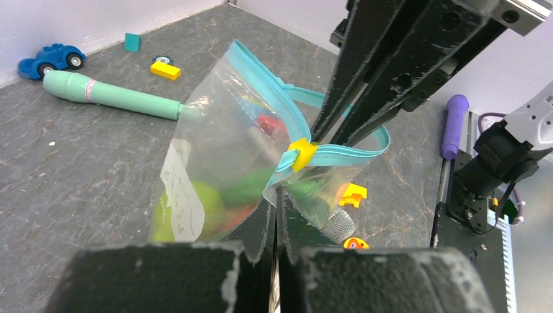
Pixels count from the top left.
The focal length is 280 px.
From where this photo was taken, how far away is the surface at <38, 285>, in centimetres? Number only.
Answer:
29.0
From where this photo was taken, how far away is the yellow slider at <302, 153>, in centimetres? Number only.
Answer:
13.6
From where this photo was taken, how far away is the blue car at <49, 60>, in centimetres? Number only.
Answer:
46.9
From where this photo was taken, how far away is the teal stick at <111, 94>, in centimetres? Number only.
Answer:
44.5
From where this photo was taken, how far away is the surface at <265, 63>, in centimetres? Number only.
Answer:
66.5
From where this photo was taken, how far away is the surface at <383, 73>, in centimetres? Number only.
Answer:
13.8
